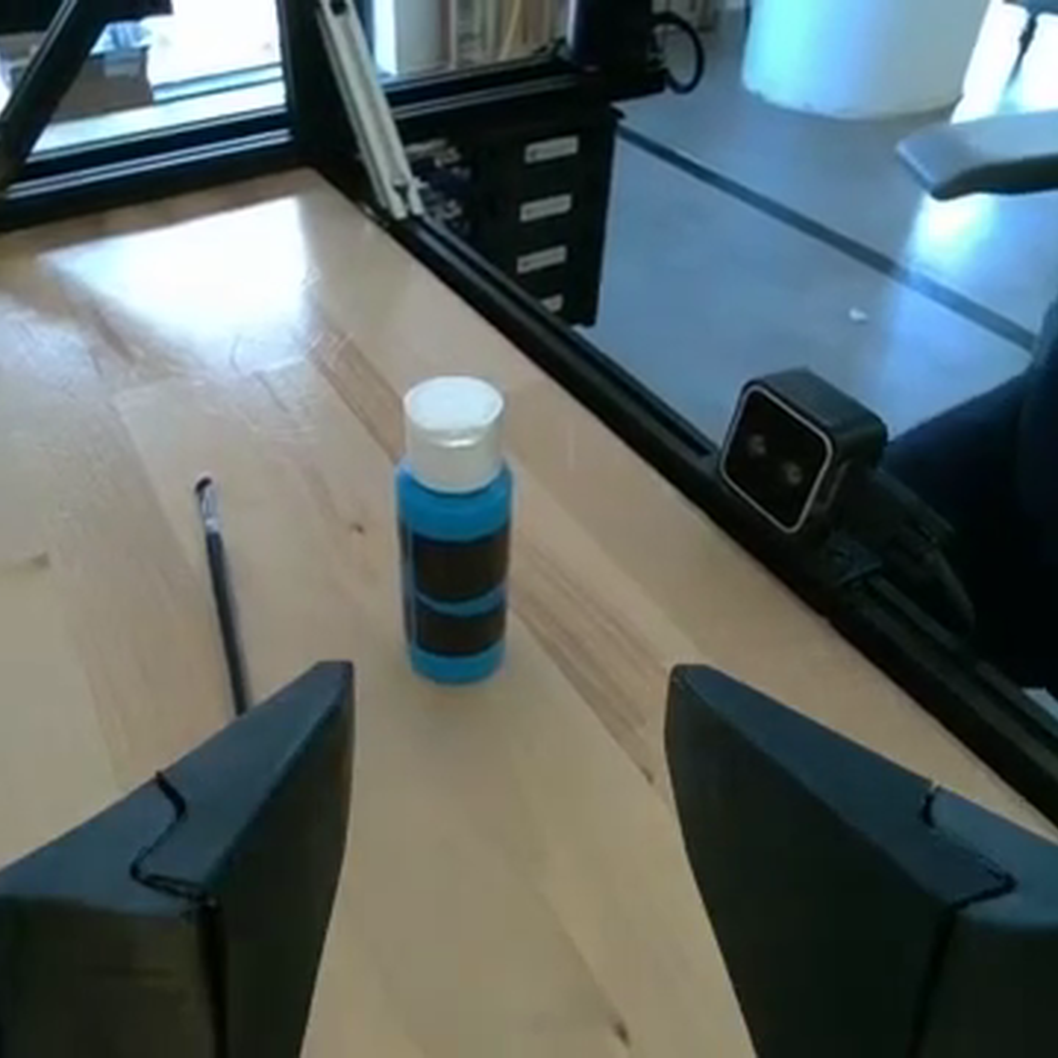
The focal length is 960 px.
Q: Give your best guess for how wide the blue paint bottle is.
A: 3.1 cm
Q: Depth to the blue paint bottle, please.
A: 25.7 cm
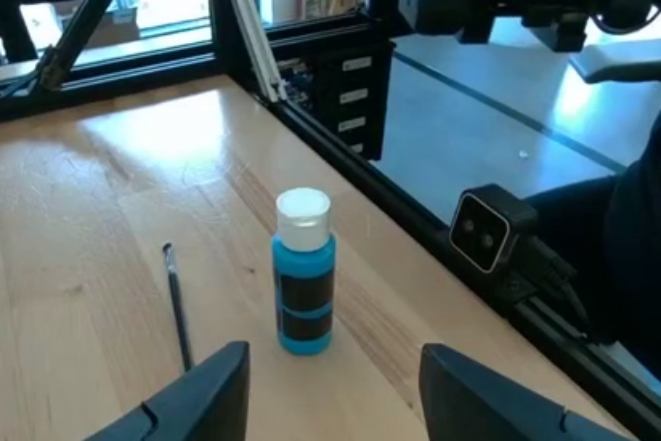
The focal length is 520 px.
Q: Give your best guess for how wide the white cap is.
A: 2.5 cm
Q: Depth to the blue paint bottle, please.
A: 25.7 cm
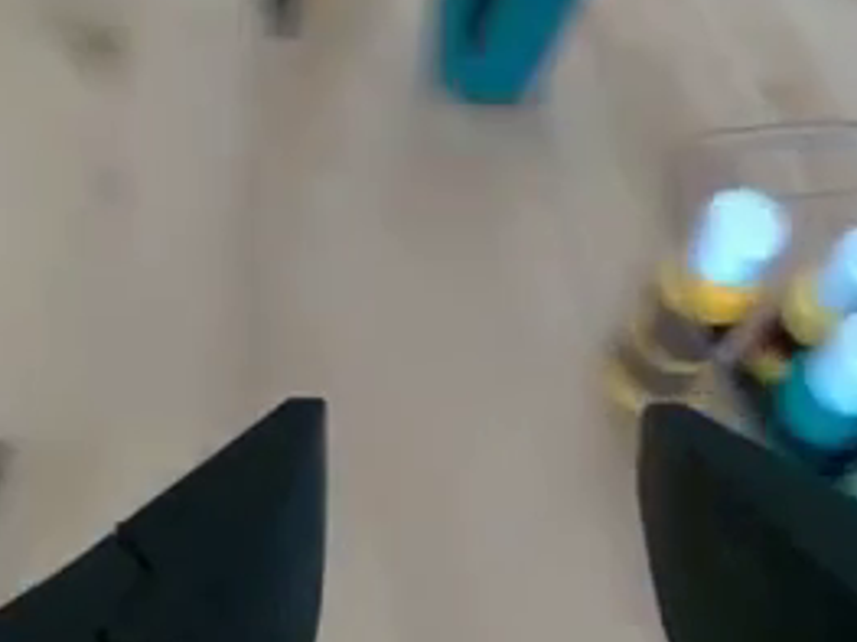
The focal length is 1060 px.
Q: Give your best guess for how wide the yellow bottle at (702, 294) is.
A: 3.0 cm
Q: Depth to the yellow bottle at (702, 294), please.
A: 36.5 cm
